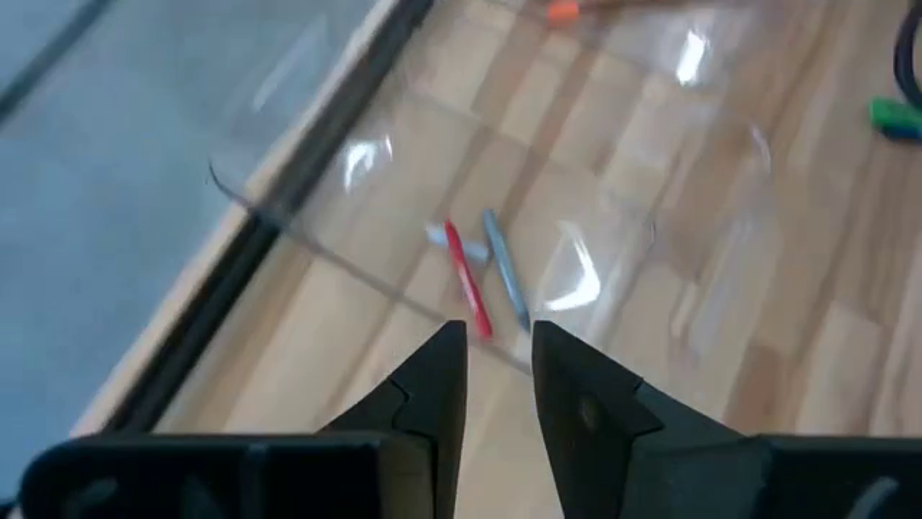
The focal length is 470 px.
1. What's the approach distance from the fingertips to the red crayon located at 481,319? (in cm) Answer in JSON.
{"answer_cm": 18.1}
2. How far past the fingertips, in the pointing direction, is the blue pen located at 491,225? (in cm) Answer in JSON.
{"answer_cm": 22.1}
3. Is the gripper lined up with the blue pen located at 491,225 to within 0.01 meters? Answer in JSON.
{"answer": false}
